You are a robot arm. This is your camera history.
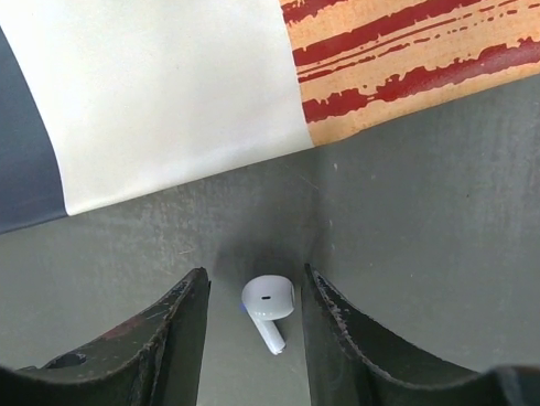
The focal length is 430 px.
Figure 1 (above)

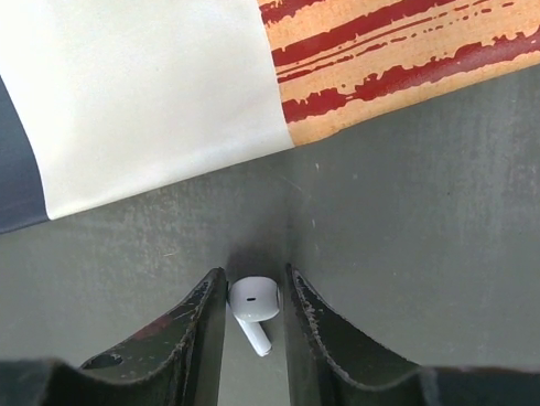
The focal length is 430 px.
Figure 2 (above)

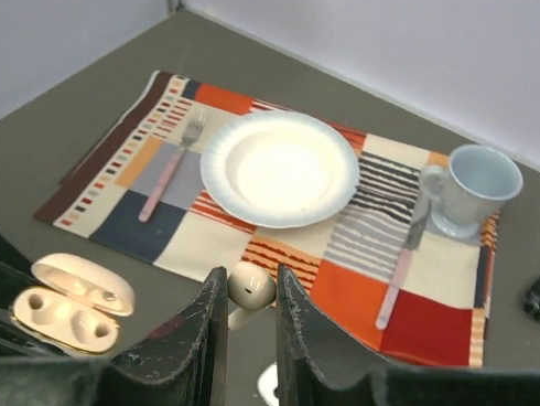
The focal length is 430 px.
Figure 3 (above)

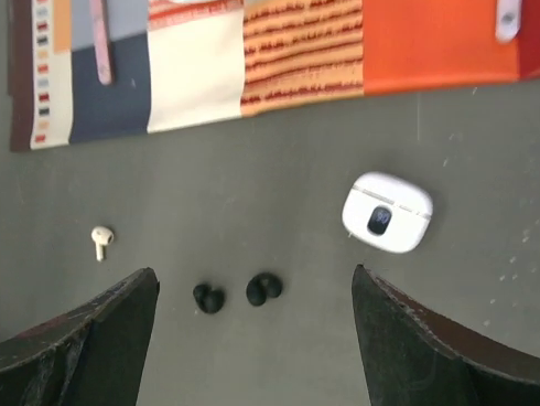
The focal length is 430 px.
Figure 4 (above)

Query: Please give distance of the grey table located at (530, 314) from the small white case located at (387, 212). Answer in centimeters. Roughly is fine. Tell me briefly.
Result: I get 11 cm.
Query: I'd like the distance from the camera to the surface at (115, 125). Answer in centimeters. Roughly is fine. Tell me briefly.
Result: 39 cm, roughly.
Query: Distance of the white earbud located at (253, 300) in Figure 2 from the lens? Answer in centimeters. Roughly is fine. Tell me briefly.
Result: The white earbud located at (253, 300) in Figure 2 sits about 14 cm away.
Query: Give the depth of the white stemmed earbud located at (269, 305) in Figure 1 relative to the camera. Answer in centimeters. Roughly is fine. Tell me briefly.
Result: 14 cm from the camera.
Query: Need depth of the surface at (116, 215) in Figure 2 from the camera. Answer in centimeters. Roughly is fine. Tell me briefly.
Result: I'd say 15 cm.
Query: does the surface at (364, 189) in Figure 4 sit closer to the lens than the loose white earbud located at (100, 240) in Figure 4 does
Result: Yes.
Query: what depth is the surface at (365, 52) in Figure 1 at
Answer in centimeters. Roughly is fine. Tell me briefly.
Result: Depth: 12 cm.
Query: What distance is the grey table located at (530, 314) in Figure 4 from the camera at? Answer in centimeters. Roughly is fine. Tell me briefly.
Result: It's roughly 26 cm from the lens.
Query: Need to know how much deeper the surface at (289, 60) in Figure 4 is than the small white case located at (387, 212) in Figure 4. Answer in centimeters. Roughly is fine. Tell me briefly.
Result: Approximately 5 cm.
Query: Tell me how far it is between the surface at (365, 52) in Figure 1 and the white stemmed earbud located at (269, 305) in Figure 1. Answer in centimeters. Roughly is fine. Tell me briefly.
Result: About 8 cm apart.
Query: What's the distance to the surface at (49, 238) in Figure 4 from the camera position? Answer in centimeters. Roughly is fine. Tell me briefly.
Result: I'd estimate 42 cm.
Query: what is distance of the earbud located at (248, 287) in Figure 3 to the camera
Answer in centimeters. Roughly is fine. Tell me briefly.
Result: The earbud located at (248, 287) in Figure 3 sits about 14 cm away.
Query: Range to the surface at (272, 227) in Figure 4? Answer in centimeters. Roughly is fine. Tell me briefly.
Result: Roughly 33 cm from the viewpoint.
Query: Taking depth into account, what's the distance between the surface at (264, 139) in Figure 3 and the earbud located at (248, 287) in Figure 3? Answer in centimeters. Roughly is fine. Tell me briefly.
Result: About 50 cm.
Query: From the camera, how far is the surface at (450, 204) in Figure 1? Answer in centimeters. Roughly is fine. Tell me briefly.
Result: The camera is 14 cm from the surface at (450, 204) in Figure 1.
